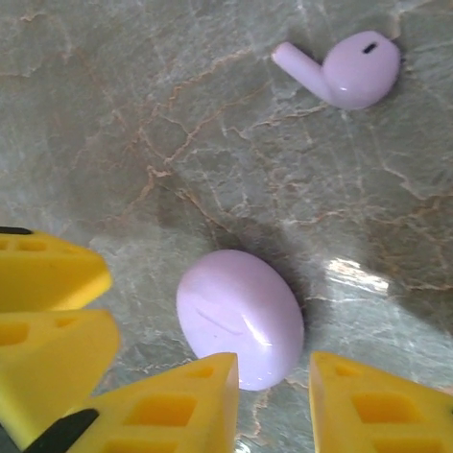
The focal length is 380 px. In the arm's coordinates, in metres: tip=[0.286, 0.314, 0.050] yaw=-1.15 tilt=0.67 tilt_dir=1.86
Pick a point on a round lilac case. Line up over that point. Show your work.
Round lilac case: pixel (237, 307)
Spot straight below the gripper: (336, 311)
Gap right in the image ≈ -0.022 m
Gap up in the image ≈ 0.002 m
Image right, in the arm's axes = (cos(yaw), sin(yaw)) = (cos(-1.15), sin(-1.15)) = (0.408, -0.913)
Image up, in the arm's axes = (-sin(yaw), cos(yaw)) = (0.913, 0.408)
Move = gap right × image right + gap up × image up = -0.022 × (0.408, -0.913) + 0.002 × (0.913, 0.408) = (-0.007, 0.021) m
Goal = tip + move = (0.286, 0.314) + (-0.007, 0.021) = (0.279, 0.335) m
Distance to move = √((-0.007)² + 0.021²) = 0.022 m
Lined up before moving (within 0.02 m)? 0.022 ≥ 0.02, so no
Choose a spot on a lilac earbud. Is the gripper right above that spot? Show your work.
Lilac earbud: pixel (357, 74)
Spot straight below the gripper: (336, 311)
Gap right in the image ≈ 0.007 m
Gap up in the image ≈ 0.068 m
Image right, in the arm's axes = (cos(yaw), sin(yaw)) = (cos(-1.15), sin(-1.15)) = (0.408, -0.913)
Image up, in the arm's axes = (-sin(yaw), cos(yaw)) = (0.913, 0.408)
Move = gap right × image right + gap up × image up = 0.007 × (0.408, -0.913) + 0.068 × (0.913, 0.408) = (0.065, 0.021) m
Goal = tip + move = (0.286, 0.314) + (0.065, 0.021) = (0.351, 0.335) m
Distance to move = √(0.065² + 0.021²) = 0.068 m
Lined up (within 0.02 m)? 0.068 ≥ 0.02, so no
